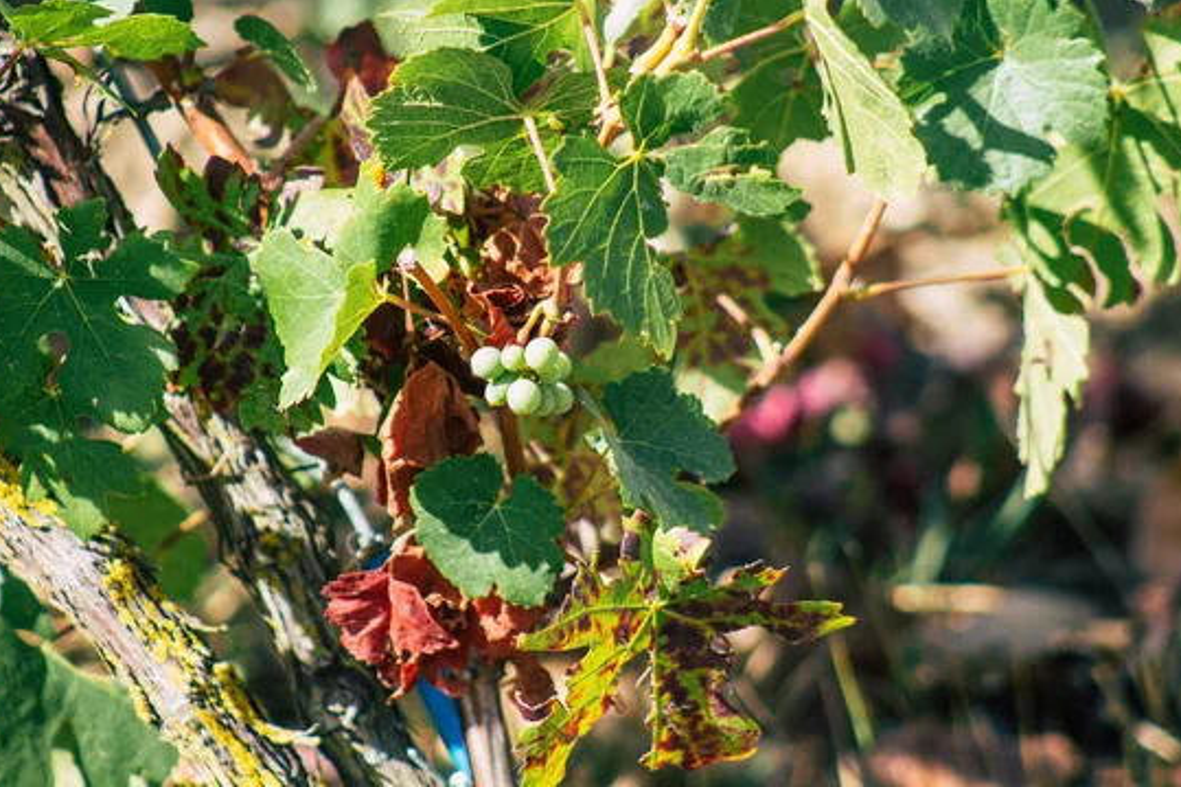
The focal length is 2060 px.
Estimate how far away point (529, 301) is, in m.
0.927
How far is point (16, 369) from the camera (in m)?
0.935
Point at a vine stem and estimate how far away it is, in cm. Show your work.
Position in the image: (816, 316)
Endpoints: (724, 428), (886, 202)
Size in pixels = √((886 − 724)² + (428 − 202)²) = 278 px
Real size ≈ 14.3 cm
Distance from the camera = focal length × real size ÷ size in pixels = 2060 × 14.3 ÷ 278 = 106.0 cm
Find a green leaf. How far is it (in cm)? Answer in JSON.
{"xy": [857, 88], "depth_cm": 87.2}
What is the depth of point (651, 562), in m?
0.917
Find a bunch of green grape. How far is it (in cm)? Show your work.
Position in the image: (526, 378)
Endpoints: (469, 362), (572, 393)
Size in pixels = √((572 − 469)² + (393 − 362)²) = 108 px
Real size ≈ 4.7 cm
Distance from the camera = focal length × real size ÷ size in pixels = 2060 × 4.7 ÷ 108 = 89.6 cm
